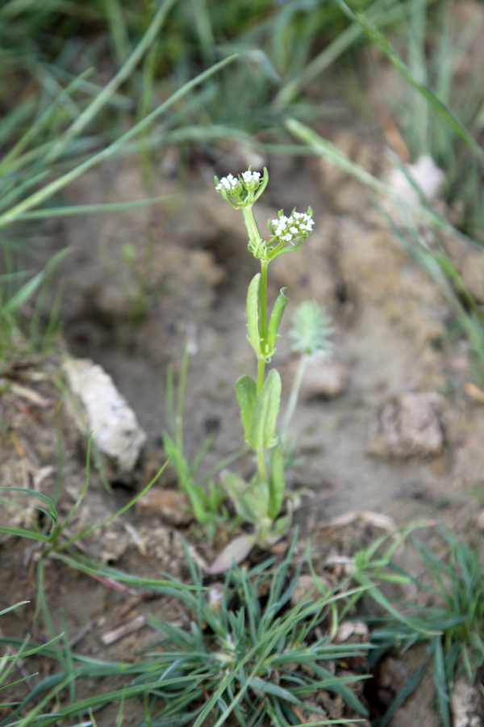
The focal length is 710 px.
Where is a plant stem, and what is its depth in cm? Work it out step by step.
Pixel: (262, 323)
Edge pixels: (259, 392), (264, 260)
Size in pixels = sqrt((264 - 259)^2 + (392 - 260)^2) = 132 px
Real size: about 3.5 cm
Distance from the camera = focal length * real size / size in pixels = 710 * 3.5 / 132 = 18.8 cm
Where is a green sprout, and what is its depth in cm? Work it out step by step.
Pixel: (269, 388)
Edge pixels: (239, 559), (265, 171)
Size in pixels = sqrt((265 - 239)^2 + (559 - 171)^2) = 389 px
Real size: about 10.9 cm
Distance from the camera = focal length * real size / size in pixels = 710 * 10.9 / 389 = 19.9 cm
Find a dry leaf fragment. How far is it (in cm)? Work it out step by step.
Pixel: (123, 630)
Edge pixels: (102, 641), (145, 619)
Size in pixels = sqrt((145 - 102)^2 + (641 - 619)^2) = 48 px
Real size: about 1.5 cm
Distance from the camera = focal length * real size / size in pixels = 710 * 1.5 / 48 = 22.2 cm
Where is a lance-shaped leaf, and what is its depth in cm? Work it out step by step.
Pixel: (266, 413)
Edge pixels: (260, 451), (274, 368)
Size in pixels = sqrt((274 - 260)^2 + (451 - 368)^2) = 84 px
Real size: about 2.3 cm
Distance from the camera = focal length * real size / size in pixels = 710 * 2.3 / 84 = 19.4 cm
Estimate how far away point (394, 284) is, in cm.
30.1
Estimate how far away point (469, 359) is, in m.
0.28
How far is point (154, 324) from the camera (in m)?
0.30
